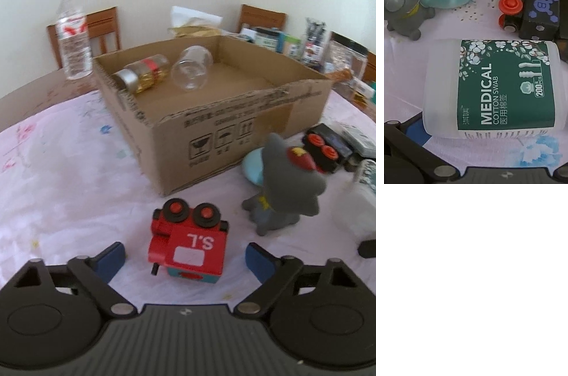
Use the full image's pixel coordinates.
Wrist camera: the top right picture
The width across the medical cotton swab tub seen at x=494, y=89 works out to 8 cm.
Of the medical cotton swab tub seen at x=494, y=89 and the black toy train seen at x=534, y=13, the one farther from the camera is the black toy train.
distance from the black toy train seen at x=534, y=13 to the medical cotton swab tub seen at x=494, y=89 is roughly 7 cm
